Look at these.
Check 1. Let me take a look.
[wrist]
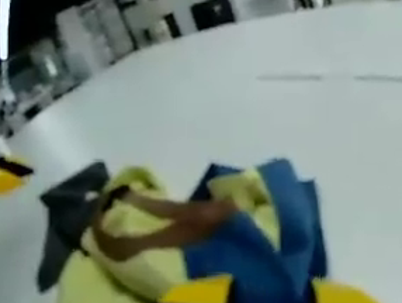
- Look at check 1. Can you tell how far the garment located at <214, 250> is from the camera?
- around 6.2 inches
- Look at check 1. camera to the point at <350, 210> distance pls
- around 7.3 inches
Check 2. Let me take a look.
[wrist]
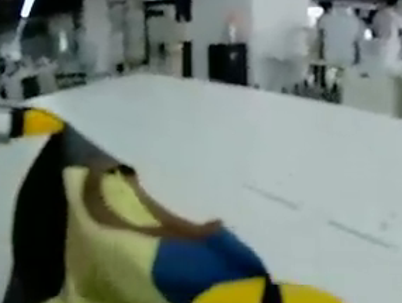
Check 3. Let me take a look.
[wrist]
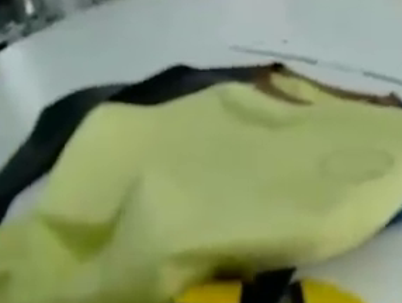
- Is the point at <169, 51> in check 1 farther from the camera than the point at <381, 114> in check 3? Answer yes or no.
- yes
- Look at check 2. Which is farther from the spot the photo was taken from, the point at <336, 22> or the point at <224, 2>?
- the point at <224, 2>
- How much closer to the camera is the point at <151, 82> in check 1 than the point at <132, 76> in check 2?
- 42.7 inches
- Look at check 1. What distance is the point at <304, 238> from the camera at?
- around 6.1 inches
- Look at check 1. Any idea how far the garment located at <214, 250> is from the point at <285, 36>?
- around 26.3 inches
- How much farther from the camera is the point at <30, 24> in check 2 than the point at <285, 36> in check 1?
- 163.1 inches
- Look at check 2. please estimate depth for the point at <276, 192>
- around 18.9 inches
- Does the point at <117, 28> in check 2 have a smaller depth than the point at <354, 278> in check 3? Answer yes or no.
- no
